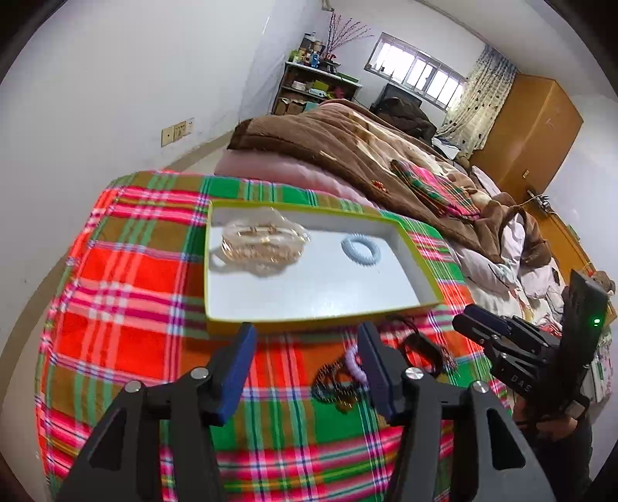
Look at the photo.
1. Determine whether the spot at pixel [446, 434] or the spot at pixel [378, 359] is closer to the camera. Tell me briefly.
The nearer one is the spot at pixel [378, 359].
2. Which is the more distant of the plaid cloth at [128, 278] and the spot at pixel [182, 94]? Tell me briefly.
Farther: the spot at pixel [182, 94]
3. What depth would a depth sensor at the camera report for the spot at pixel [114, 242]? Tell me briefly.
Looks like 0.200 m.
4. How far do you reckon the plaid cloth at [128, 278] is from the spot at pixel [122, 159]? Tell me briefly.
I get 0.847 m.
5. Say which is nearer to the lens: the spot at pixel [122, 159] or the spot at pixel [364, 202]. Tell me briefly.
Pretty sure it's the spot at pixel [364, 202].
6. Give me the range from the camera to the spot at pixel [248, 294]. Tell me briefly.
Somewhere near 0.224 m.
